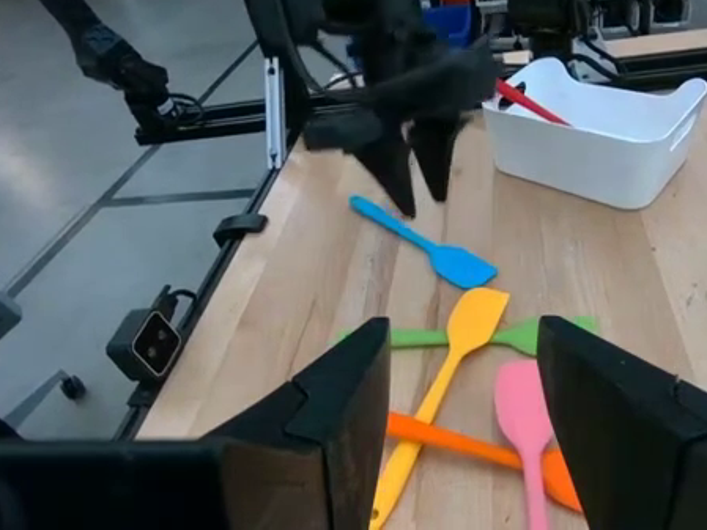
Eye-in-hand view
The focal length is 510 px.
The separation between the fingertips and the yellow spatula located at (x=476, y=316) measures 12.4 in.
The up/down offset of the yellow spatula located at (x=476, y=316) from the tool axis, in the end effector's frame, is 5.6 in down.
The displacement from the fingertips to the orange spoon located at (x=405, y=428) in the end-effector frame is 0.7 in to the left, 7.1 in down and 7.4 in forward.
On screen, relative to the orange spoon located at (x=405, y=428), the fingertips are higher.
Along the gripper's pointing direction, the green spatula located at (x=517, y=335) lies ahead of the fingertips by 10.3 in.
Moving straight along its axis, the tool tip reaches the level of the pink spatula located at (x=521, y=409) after 7.5 in.
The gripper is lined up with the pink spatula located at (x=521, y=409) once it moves 2.5 in to the right and 6.6 in down.
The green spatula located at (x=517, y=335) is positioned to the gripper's right.
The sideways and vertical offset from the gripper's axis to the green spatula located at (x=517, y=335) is 2.8 in to the right and 6.0 in down.
